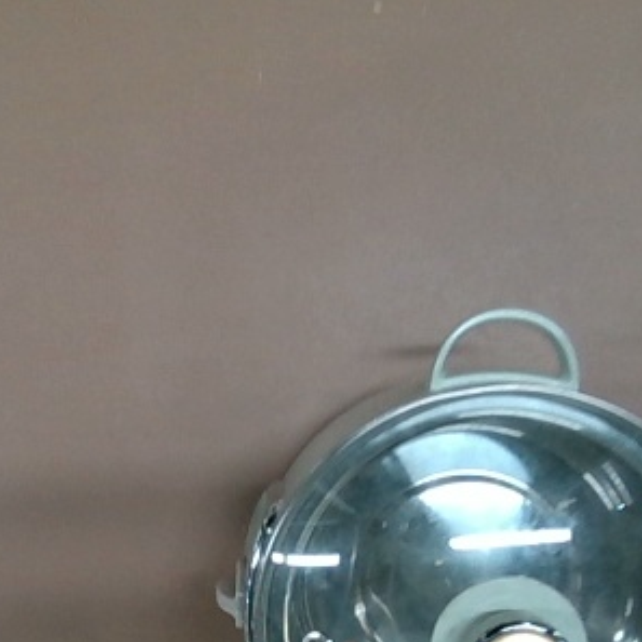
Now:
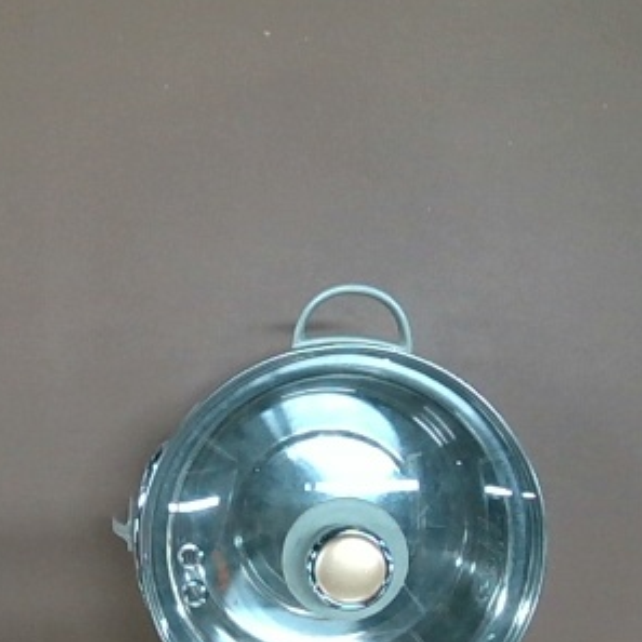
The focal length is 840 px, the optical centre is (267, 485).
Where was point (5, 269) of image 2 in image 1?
[82, 296]
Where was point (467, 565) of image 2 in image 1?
[638, 634]
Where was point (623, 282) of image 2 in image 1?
out of view
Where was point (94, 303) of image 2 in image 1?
[183, 332]
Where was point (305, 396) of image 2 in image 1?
[439, 439]
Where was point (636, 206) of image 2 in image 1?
out of view
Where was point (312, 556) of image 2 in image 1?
out of view
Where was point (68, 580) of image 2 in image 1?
out of view
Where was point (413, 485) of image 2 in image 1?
[566, 536]
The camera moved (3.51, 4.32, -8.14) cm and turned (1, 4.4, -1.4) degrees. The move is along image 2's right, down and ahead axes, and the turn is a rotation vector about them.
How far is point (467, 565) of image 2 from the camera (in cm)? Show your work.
Same point in image 1: (638, 634)
Lens distortion: small
Corrected for the turn = (638, 634) rotated by (-1, -4.4, 1.4) degrees = (561, 652)
Parallax in x = 561 - 467 = 94 px
Pixels from centre = 561 - 267 = 294 px
Depth = (focal length × move right - pixels from centre × move ahead) / parallax = (840 × 3.51 - 294 × (-8.14)) / 94 = (2948.4 - (-2393.16)) / 94 = 5341.56 / 94 = 56.8 cm
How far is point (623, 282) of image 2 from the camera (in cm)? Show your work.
Same point in image 1: out of view, so can't triangulate
Estimated depth ≈ 60.8 cm
